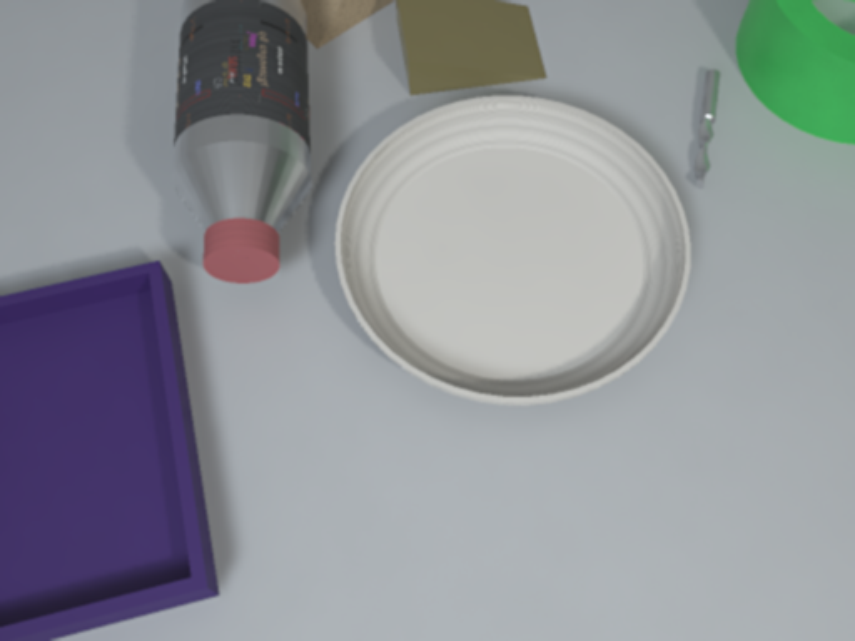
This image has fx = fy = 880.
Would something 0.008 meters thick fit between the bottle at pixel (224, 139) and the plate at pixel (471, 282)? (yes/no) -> Yes
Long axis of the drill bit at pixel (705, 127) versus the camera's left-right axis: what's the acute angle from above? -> 77 degrees
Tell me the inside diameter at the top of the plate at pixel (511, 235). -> 0.142 meters
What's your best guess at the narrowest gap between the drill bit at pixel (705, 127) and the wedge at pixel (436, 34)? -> 0.073 meters
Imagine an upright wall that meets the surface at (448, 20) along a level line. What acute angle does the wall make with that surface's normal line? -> 20 degrees
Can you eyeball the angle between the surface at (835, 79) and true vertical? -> 0 degrees
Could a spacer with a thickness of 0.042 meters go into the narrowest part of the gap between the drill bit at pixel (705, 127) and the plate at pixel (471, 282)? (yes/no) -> No
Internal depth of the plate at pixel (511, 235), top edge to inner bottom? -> 0.017 meters
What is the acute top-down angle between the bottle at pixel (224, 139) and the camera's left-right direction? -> 85 degrees
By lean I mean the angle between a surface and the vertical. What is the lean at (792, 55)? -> 0 degrees
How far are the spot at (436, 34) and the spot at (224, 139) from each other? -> 0.127 meters
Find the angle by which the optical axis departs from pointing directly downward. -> 25 degrees
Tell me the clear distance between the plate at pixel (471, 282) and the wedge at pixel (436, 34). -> 0.023 meters
